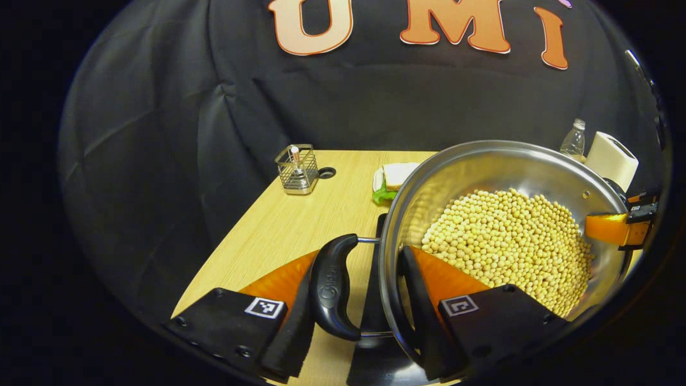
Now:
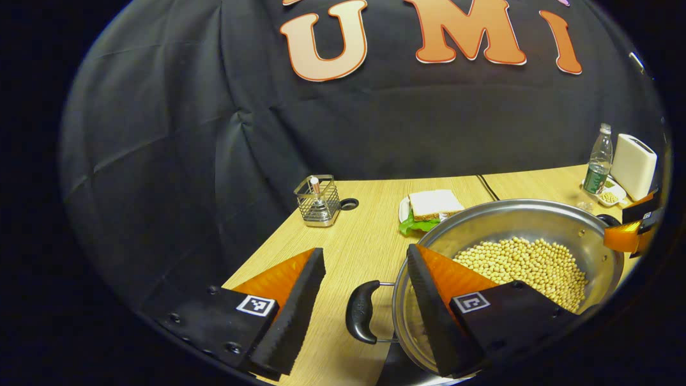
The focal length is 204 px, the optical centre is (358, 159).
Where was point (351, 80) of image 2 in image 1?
[334, 56]
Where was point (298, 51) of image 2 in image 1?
[284, 26]
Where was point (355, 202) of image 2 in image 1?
[332, 171]
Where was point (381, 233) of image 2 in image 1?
[355, 202]
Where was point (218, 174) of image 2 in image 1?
[201, 146]
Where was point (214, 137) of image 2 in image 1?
[198, 110]
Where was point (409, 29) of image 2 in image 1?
[396, 11]
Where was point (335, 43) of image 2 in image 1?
[321, 20]
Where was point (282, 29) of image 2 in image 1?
[270, 6]
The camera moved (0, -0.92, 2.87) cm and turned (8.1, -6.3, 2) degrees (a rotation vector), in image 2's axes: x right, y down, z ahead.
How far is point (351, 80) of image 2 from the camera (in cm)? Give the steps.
In image 1: (334, 56)
Lens distortion: too large to triangulate
Depth by eye ≈ 60.0 cm
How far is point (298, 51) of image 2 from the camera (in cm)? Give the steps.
In image 1: (284, 26)
Lens distortion: too large to triangulate
Depth by eye ≈ 59.5 cm
